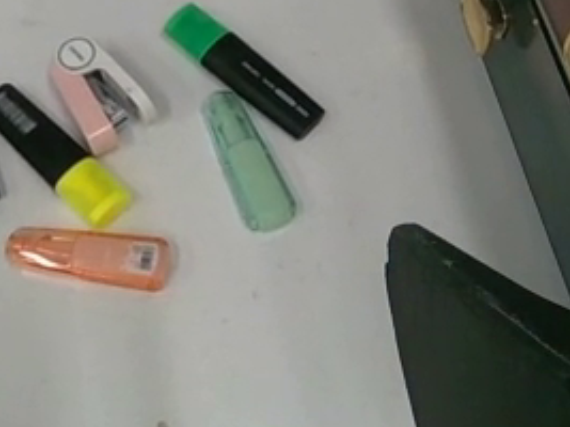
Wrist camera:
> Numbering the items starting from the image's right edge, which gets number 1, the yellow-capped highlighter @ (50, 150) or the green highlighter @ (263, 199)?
the green highlighter
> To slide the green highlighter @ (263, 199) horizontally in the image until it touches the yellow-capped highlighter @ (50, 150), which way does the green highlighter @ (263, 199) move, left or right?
left
